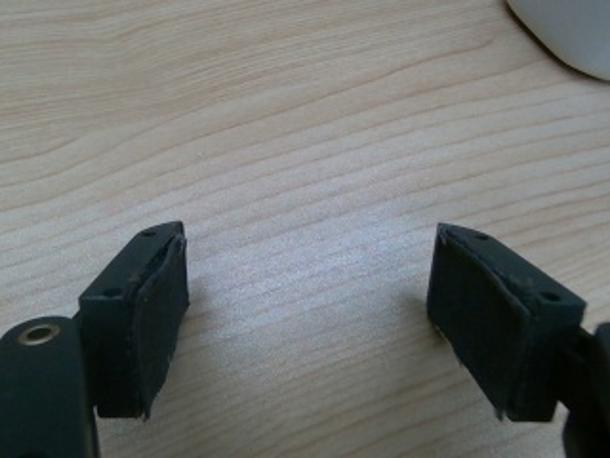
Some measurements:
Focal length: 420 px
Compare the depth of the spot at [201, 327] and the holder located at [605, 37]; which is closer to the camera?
spot at [201, 327]
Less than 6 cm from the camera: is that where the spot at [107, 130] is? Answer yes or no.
no
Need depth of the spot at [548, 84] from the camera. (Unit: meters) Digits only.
0.167
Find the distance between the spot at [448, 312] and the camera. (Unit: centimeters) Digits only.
9.0
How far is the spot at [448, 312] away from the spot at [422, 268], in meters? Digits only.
0.035
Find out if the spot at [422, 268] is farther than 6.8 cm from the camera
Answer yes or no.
yes
